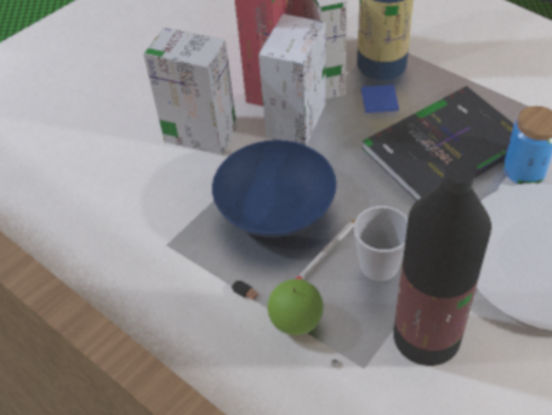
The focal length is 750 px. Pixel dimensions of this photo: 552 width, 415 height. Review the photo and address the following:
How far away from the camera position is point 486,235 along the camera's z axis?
2.463 feet

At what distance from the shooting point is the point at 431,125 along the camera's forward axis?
116.8cm

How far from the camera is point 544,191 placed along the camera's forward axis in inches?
42.23

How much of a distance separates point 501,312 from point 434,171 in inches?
9.73

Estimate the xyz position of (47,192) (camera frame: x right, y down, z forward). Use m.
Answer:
(-0.331, -0.022, 1.140)

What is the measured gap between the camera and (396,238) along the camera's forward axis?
100.3 cm

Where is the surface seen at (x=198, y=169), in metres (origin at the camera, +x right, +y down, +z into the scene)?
(-0.116, -0.058, 1.155)

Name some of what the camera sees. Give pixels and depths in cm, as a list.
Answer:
- box (333,16): 111.8 cm
- jar (532,145): 102.8 cm

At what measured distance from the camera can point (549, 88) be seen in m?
1.24

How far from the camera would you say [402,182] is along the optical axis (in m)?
1.11

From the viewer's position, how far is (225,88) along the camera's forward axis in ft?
3.66

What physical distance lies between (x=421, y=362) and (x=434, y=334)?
0.07m

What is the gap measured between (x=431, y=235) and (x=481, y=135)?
0.46 metres

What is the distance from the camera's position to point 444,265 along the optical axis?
0.76m
